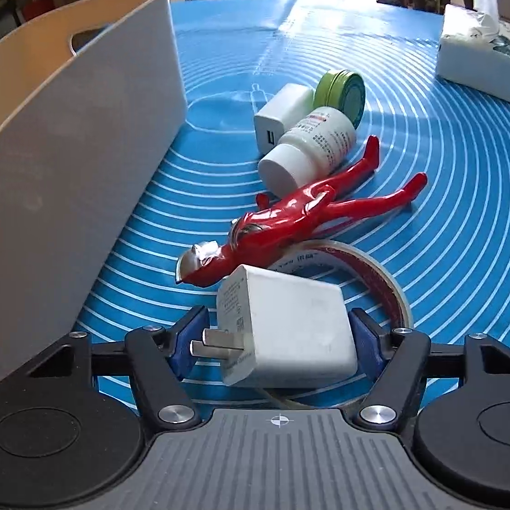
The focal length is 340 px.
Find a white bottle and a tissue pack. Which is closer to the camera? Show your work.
White bottle: pixel (307, 153), depth ~ 19.5 cm
Tissue pack: pixel (480, 54), depth ~ 25.0 cm
Depths: 19.5 < 25.0
Closer to the camera: white bottle
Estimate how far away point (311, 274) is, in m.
0.183
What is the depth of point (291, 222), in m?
0.163
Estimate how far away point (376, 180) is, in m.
0.220
